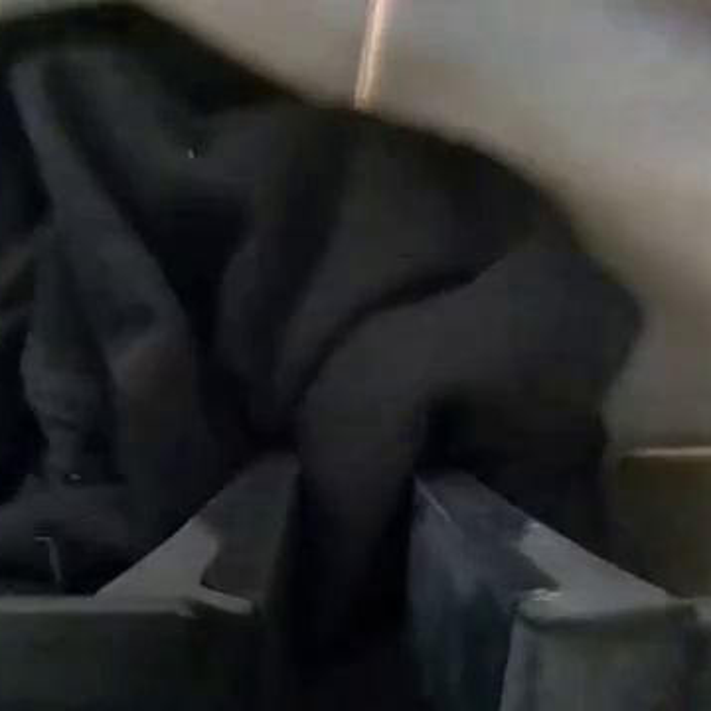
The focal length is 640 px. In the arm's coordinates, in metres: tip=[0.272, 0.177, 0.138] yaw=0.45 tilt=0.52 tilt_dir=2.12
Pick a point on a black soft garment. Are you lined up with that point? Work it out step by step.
Black soft garment: at (326, 297)
Spot straight below the gripper: (350, 472)
Offset right in the picture ≈ -0.004 m
Offset up in the picture ≈ 0.028 m
Picture right, in the arm's axes = (cos(yaw), sin(yaw)) = (cos(0.45), sin(0.45)) = (0.900, 0.435)
Picture up, in the arm's axes = (-sin(yaw), cos(yaw)) = (-0.435, 0.900)
Move = offset right × picture right + offset up × picture up = -0.004 × (0.900, 0.435) + 0.028 × (-0.435, 0.900) = (-0.016, 0.023) m
Goal = tip + move = (0.272, 0.177) + (-0.016, 0.023) = (0.256, 0.200) m
Distance to move = √((-0.016)² + 0.023²) = 0.028 m
Lined up (within 0.02 m)? 0.028 ≥ 0.02, so no
